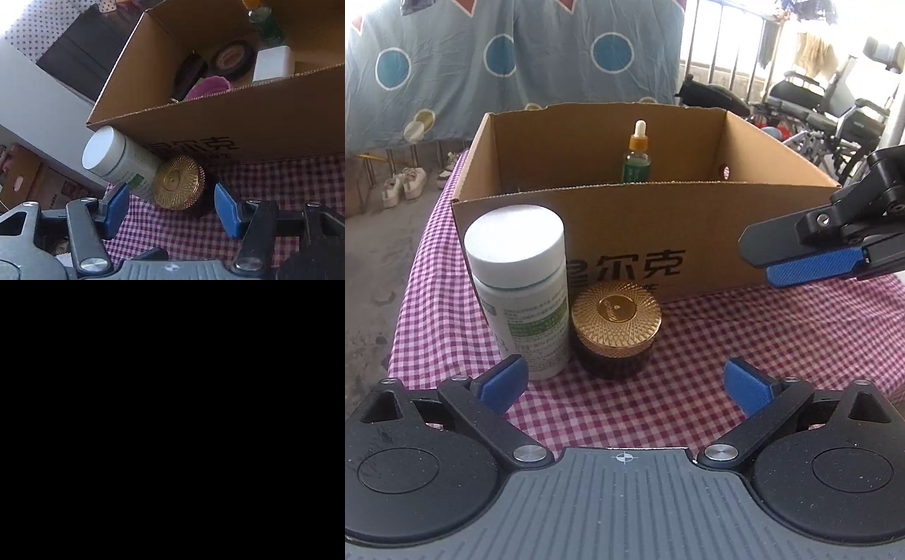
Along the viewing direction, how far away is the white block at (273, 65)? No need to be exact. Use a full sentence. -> The scene depth at the white block at (273, 65) is 252 mm.
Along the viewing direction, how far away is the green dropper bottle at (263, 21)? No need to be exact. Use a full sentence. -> The scene depth at the green dropper bottle at (263, 21) is 271 mm.
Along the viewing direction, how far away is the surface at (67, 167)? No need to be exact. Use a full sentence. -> The scene depth at the surface at (67, 167) is 997 mm.
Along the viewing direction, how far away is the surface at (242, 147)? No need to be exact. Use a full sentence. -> The scene depth at the surface at (242, 147) is 231 mm.
